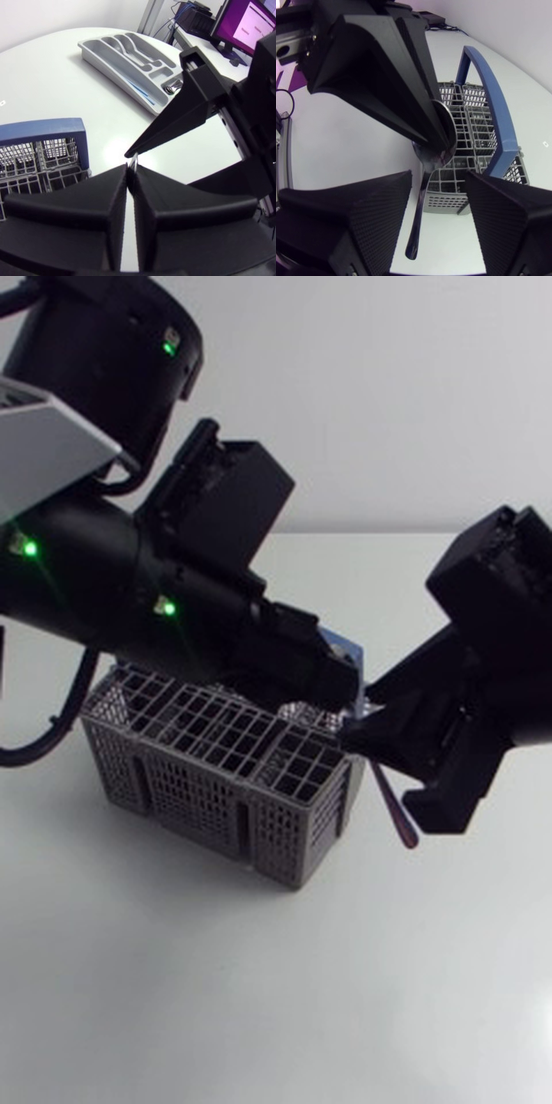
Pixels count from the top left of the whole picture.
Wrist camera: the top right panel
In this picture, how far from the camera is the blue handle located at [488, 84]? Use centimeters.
16.3cm
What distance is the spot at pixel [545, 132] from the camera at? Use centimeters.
39.7cm
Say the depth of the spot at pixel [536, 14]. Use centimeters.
41.1cm
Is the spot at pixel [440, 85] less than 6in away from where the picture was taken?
no
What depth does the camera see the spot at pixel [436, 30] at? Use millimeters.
848mm
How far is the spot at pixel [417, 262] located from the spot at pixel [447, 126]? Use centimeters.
25.4cm
